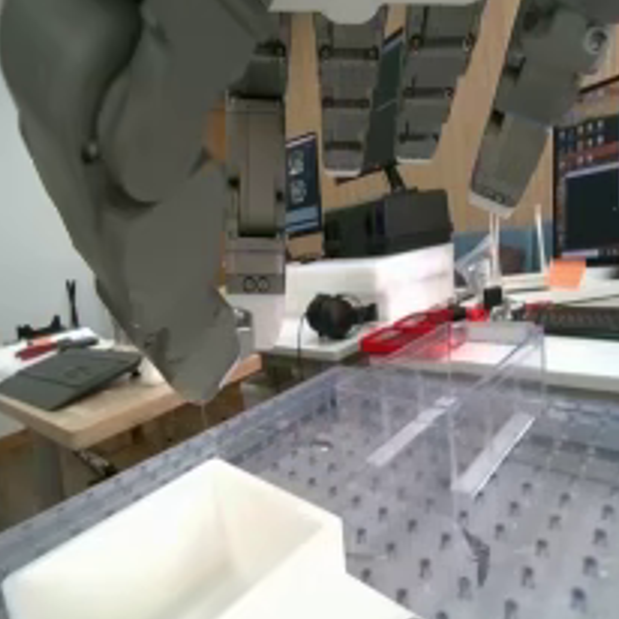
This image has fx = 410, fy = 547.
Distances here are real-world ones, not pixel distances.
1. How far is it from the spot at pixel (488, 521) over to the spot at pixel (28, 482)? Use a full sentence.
The direct distance between the spot at pixel (488, 521) and the spot at pixel (28, 482) works out to 11.2 feet.
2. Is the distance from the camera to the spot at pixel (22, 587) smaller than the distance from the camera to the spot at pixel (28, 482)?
yes
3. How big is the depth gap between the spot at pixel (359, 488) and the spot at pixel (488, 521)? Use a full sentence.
The spot at pixel (359, 488) is farther from the camera than the spot at pixel (488, 521) by 0.2 feet.
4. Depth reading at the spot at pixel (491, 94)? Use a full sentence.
In this image, the depth of the spot at pixel (491, 94) is roughly 8.6 feet.
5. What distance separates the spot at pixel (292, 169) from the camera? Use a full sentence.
The distance between the lens and the spot at pixel (292, 169) is 6.1 feet.
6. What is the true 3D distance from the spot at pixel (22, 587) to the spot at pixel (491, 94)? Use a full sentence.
A string stretched from the spot at pixel (22, 587) to the spot at pixel (491, 94) would measure 9.9 feet.
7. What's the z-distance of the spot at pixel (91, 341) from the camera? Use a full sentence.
The distance between the lens and the spot at pixel (91, 341) is 4.8 feet.
